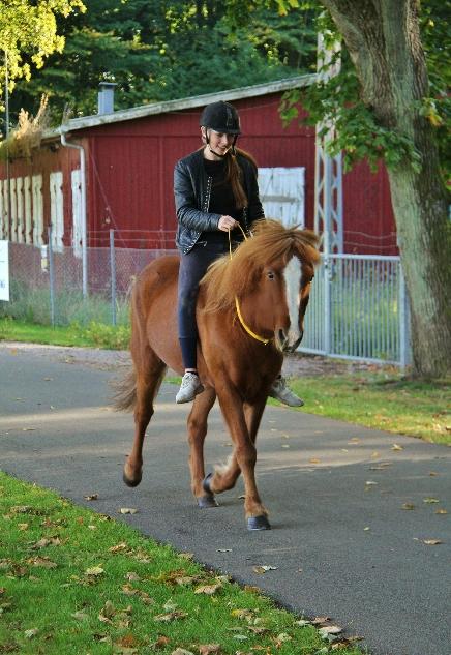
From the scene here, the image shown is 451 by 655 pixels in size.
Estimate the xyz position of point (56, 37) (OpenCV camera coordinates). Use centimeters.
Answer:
(-390, -669, 4589)

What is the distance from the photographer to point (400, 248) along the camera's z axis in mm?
23392

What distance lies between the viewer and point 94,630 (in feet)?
29.9

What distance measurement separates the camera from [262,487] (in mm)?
14270

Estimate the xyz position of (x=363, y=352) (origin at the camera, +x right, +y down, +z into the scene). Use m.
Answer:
(1.91, 0.34, 27.48)

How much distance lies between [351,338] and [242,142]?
15739 millimetres

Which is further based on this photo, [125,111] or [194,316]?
[125,111]

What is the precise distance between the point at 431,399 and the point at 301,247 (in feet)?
33.2

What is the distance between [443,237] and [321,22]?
414cm

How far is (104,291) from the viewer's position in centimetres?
3780

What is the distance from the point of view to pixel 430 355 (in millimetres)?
23219

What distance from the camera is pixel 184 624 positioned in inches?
363

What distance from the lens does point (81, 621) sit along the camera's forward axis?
9329 mm

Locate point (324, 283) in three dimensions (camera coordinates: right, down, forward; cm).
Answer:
(143, -64, 2879)

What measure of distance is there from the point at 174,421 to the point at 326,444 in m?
2.60

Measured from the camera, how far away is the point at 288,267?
1160cm

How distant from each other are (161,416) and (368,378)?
18.1 ft

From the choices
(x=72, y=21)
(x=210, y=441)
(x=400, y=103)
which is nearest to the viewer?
(x=210, y=441)

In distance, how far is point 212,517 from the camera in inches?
506

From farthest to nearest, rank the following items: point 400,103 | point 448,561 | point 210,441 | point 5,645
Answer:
point 400,103 → point 210,441 → point 448,561 → point 5,645

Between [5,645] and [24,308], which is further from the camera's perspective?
[24,308]

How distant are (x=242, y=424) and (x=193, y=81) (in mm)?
59699
